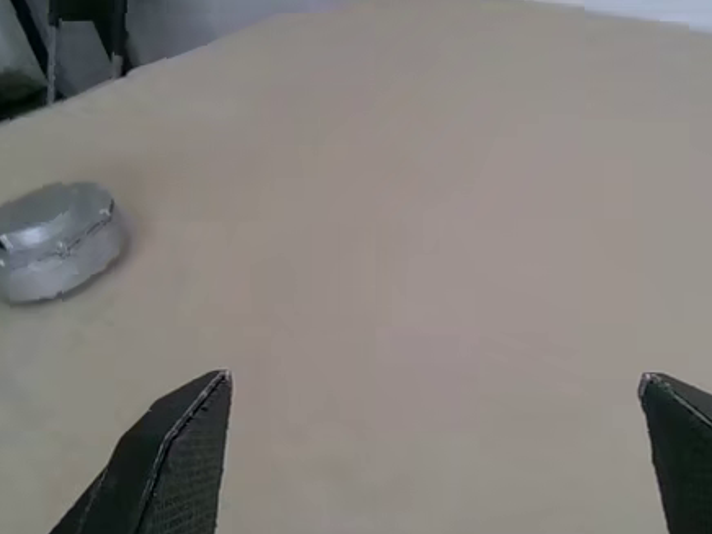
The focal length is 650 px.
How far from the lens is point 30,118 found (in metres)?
0.73

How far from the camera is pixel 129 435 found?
8.3cm

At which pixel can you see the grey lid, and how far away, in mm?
(40, 219), 398 mm

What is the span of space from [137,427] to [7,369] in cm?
31.9

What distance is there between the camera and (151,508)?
7.1cm

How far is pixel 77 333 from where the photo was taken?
0.37m

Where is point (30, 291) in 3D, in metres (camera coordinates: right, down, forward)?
(-0.198, 0.015, 0.394)

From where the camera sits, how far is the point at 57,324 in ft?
1.26

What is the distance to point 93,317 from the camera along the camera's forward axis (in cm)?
38.4

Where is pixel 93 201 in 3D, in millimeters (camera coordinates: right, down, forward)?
(-169, -42, 420)

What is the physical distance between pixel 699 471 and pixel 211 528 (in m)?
0.07

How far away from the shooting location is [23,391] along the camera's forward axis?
0.34 metres

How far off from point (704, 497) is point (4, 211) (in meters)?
0.44

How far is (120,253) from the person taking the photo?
0.44 meters
